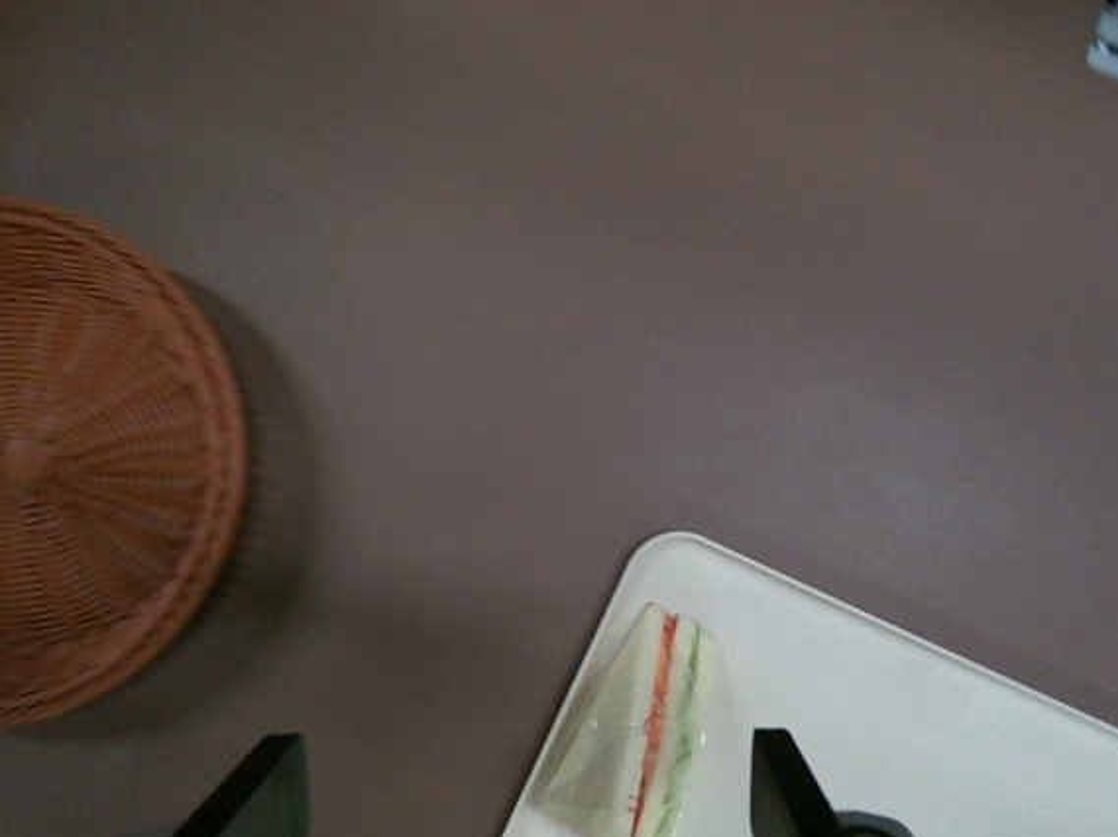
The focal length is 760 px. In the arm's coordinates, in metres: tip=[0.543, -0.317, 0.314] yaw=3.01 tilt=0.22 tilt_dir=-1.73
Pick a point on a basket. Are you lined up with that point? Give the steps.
Basket: at (124, 450)
Going straight down, the gripper lands at: (609, 593)
Gap right in the image: about -0.291 m
Gap up in the image: about 0.089 m
Image right, in the arm's axes = (cos(yaw), sin(yaw)) = (cos(3.01), sin(3.01)) = (-0.991, 0.131)
Image up, in the arm's axes = (-sin(yaw), cos(yaw)) = (-0.131, -0.991)
Move = gap right * image right + gap up * image up = -0.291 * (-0.991, 0.131) + 0.089 * (-0.131, -0.991) = (0.277, -0.126) m
Target = tip + move = (0.543, -0.317) + (0.277, -0.126) = (0.820, -0.443) m
Distance to move = sqrt(0.277^2 + (-0.126)^2) = 0.304 m
Lined up (within 0.02 m)? 0.304 >= 0.02, so no
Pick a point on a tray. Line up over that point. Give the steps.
Tray: at (914, 735)
Going straight down, the gripper lands at: (609, 593)
Gap right in the image: about 0.189 m
Gap up in the image: about -0.090 m
Image right, in the arm's axes = (cos(yaw), sin(yaw)) = (cos(3.01), sin(3.01)) = (-0.991, 0.131)
Image up, in the arm's axes = (-sin(yaw), cos(yaw)) = (-0.131, -0.991)
Move = gap right * image right + gap up * image up = 0.189 * (-0.991, 0.131) + (-0.090) * (-0.131, -0.991) = (-0.176, 0.114) m
Target = tip + move = (0.543, -0.317) + (-0.176, 0.114) = (0.367, -0.203) m
Distance to move = sqrt((-0.176)^2 + 0.114^2) = 0.210 m
Lined up before the move (within 0.02 m)? 0.210 >= 0.02, so no
